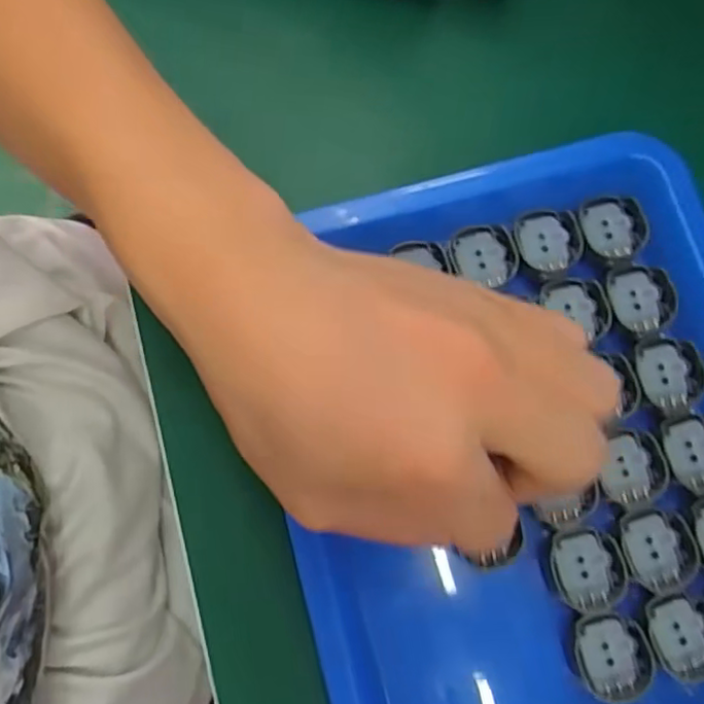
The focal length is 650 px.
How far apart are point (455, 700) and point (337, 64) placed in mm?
275

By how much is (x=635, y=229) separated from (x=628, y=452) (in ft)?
0.288

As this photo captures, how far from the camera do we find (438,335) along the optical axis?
0.164 metres

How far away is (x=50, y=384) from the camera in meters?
0.342

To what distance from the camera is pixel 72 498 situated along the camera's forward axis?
1.067 ft

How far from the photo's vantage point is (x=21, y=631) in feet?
0.885

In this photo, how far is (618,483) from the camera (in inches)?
9.40

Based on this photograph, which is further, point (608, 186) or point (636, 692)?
point (608, 186)

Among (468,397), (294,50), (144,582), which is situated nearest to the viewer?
(468,397)

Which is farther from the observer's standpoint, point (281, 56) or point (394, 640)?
point (281, 56)

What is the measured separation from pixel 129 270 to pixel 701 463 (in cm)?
20.9

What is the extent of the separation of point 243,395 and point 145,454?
0.682 ft

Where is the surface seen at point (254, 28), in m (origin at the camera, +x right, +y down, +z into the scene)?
(-0.045, -0.150, 0.300)

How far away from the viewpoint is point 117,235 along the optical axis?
7.15 inches

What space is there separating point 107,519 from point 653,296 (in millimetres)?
273

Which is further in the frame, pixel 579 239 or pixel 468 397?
pixel 579 239

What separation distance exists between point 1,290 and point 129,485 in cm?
12.5

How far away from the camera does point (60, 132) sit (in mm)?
188

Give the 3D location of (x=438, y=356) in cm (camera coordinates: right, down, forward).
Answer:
(2.2, 0.1, 16.2)

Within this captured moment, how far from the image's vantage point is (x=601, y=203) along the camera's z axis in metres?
0.256

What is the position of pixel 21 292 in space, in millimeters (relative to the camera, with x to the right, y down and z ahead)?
(-180, -32, 352)

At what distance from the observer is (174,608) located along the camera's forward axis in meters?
0.367

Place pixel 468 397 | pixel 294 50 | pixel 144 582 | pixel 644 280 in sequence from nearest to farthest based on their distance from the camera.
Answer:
pixel 468 397 → pixel 644 280 → pixel 294 50 → pixel 144 582
